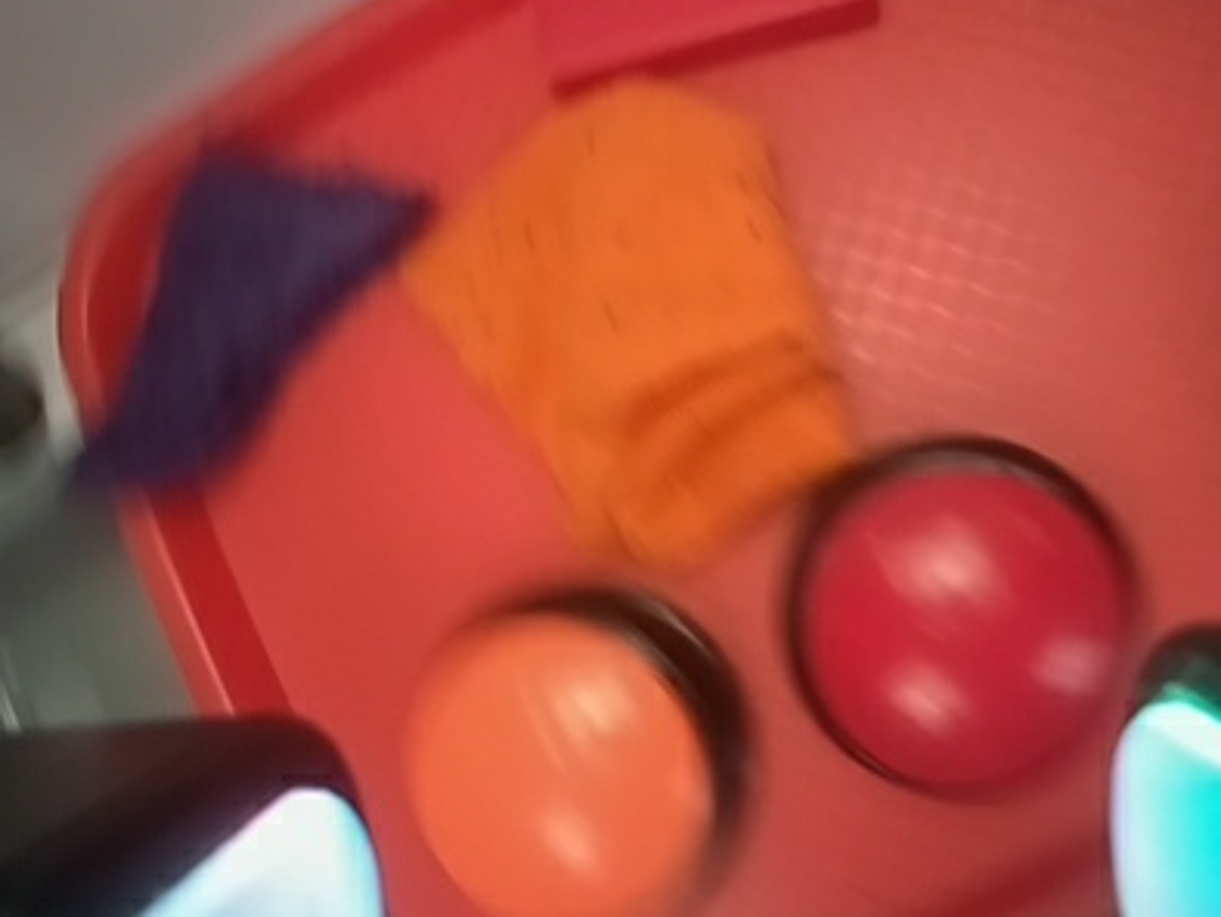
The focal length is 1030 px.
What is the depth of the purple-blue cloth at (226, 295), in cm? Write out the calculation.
Actual size ≈ 12.6 cm
Edge pixels: (72, 484), (330, 170)
Apparent size = √((330 - 72)² + (484 - 170)²) = 406 px
Depth = focal length × actual size / apparent size = 1030 × 12.6 / 406 = 32.0 cm
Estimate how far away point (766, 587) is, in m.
0.269
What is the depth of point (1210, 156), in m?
0.269
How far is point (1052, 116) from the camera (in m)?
0.275
